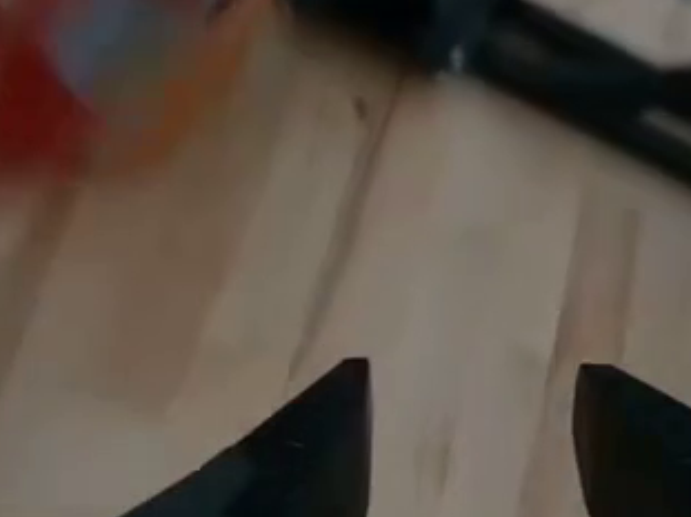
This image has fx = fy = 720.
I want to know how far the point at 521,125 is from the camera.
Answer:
45.9 centimetres
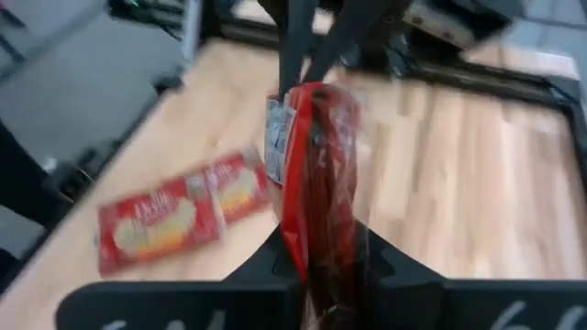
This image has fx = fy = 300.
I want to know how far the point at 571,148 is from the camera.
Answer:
51.4 centimetres
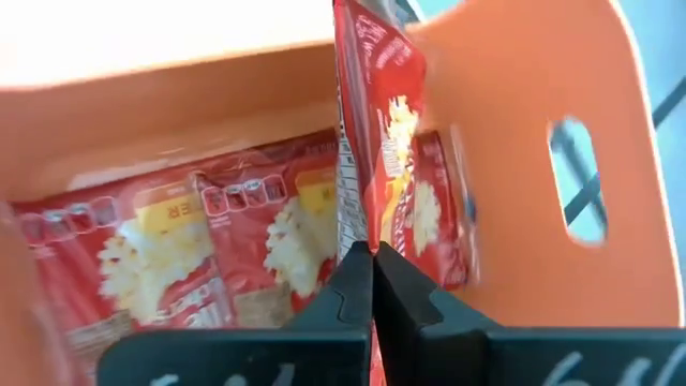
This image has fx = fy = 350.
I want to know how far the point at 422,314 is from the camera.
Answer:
6.3 centimetres
